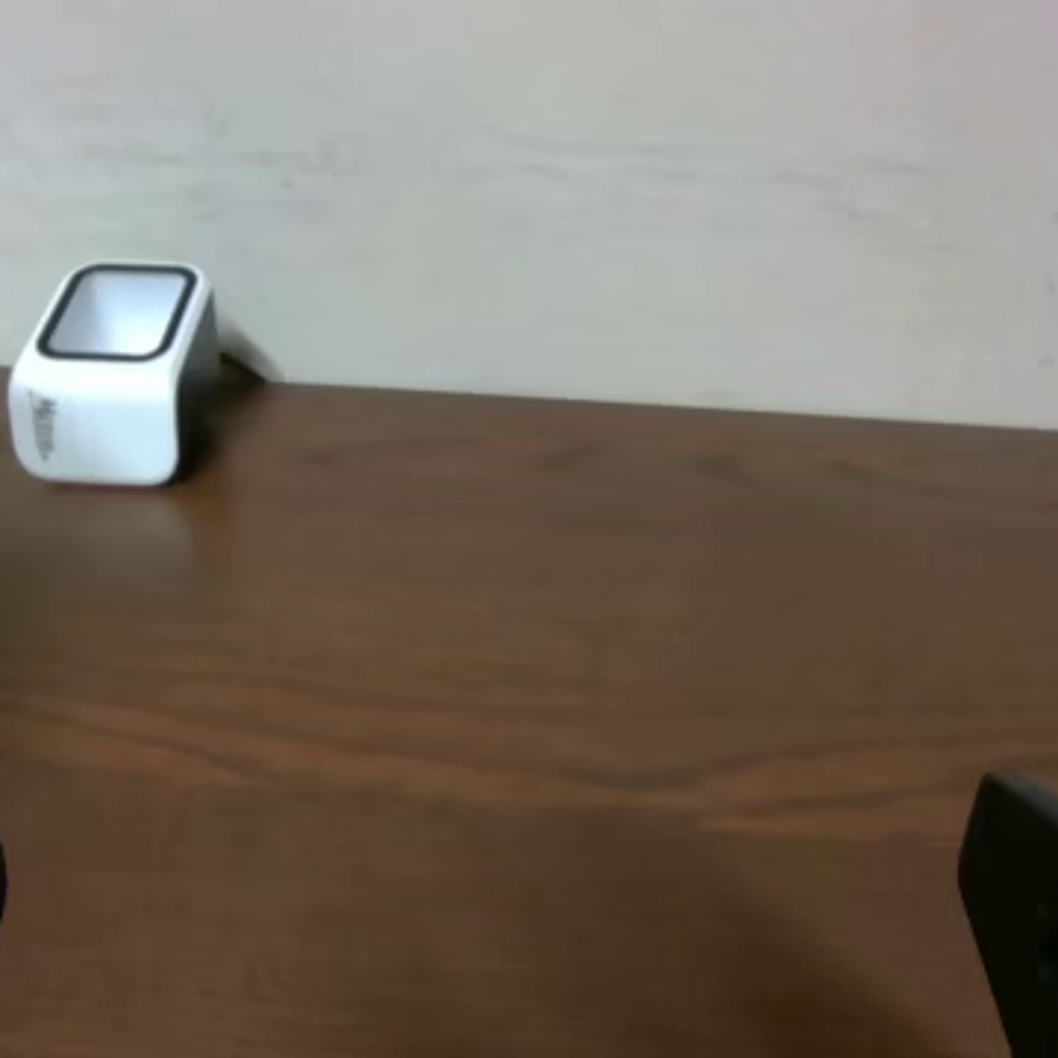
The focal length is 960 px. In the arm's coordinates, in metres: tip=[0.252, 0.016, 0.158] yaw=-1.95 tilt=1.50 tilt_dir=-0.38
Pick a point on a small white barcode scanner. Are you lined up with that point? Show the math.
Small white barcode scanner: pixel (116, 365)
Where the gripper would land, going straight down: below the picture
Gap right in the picture ≈ -0.178 m
Gap up in the picture ≈ 0.389 m
Picture right, in the arm's axes = (cos(yaw), sin(yaw)) = (cos(-1.95), sin(-1.95)) = (-0.370, -0.929)
Picture up, in the arm's axes = (-sin(yaw), cos(yaw)) = (0.929, -0.370)
Move = gap right · picture right + gap up · picture up = -0.178 · (-0.370, -0.929) + 0.389 · (0.929, -0.370) = (0.427, 0.021) m
Target = tip + move = (0.252, 0.016) + (0.427, 0.021) = (0.679, 0.037) m
Distance to move = √(0.427² + 0.021²) = 0.428 m
Lined up (within 0.02 m)? 0.428 ≥ 0.02, so no
